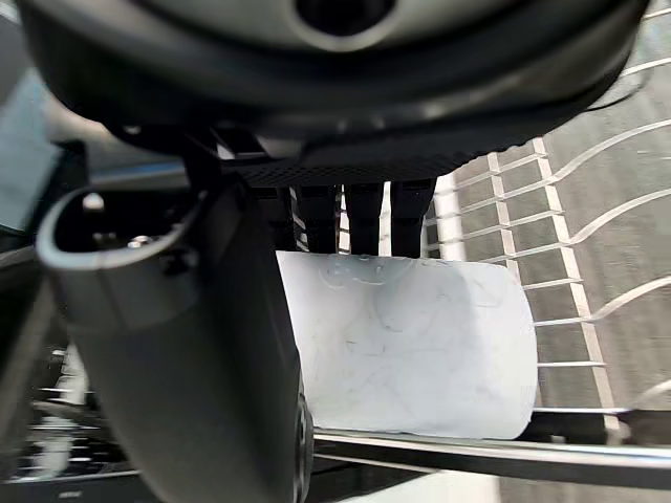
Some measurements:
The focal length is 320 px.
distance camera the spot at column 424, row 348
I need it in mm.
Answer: 109
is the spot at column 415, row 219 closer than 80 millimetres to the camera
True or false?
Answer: False
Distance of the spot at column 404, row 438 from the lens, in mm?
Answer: 108
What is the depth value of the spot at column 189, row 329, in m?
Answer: 0.045
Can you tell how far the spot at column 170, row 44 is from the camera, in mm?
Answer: 39
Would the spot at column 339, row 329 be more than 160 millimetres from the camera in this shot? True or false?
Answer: False
